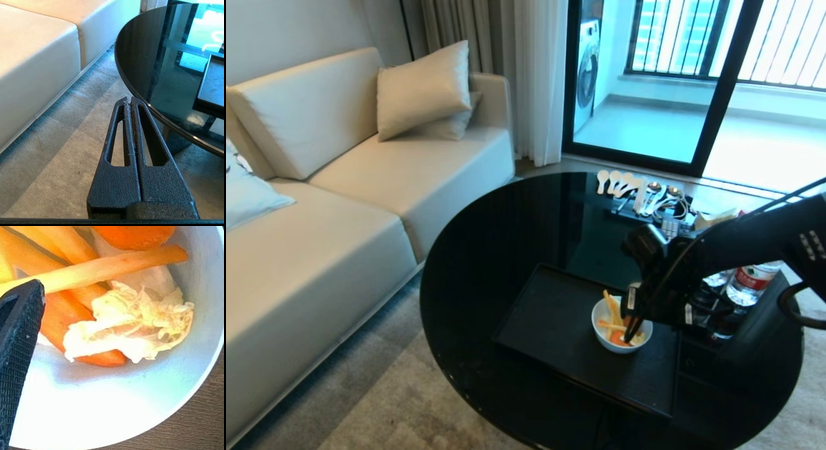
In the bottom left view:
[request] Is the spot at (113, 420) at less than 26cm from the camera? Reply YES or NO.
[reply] YES
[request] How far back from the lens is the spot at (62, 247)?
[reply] Its depth is about 14.8cm.
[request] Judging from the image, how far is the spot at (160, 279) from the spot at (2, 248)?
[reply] I'd say 5.6cm.
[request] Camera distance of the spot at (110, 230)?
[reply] It's roughly 14.5cm from the lens.
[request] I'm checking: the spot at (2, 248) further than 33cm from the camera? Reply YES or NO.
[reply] NO
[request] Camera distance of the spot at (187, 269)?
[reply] Depth: 15.6cm.
